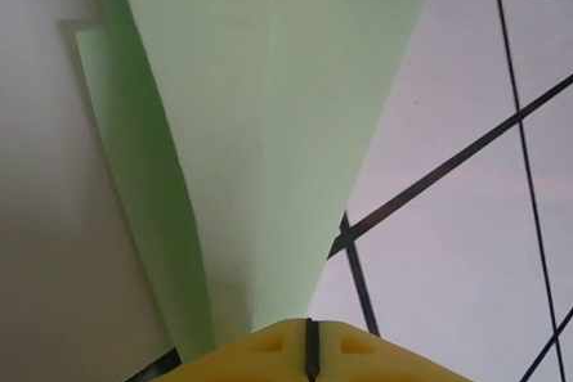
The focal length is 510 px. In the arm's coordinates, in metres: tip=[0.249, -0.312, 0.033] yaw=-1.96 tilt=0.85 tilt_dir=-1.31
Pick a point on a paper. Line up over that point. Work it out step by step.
Paper: at (269, 107)
Going straight down, the gripper lands at: (237, 317)
Error right in the picture ≈ 0.008 m
Error up in the picture ≈ 0.046 m
Picture right, in the arm's axes = (cos(yaw), sin(yaw)) = (cos(-1.96), sin(-1.96)) = (-0.379, -0.925)
Picture up, in the arm's axes = (-sin(yaw), cos(yaw)) = (0.925, -0.379)
Move = error right × picture right + error up × picture up = 0.008 × (-0.379, -0.925) + 0.046 × (0.925, -0.379) = (0.040, -0.025) m
New position = tip + move = (0.249, -0.312) + (0.040, -0.025) = (0.289, -0.337) m
Length of the move = √(0.040² + (-0.025)²) = 0.047 m
Lined up before the move (within 0.02 m)? 0.047 ≥ 0.02, so no
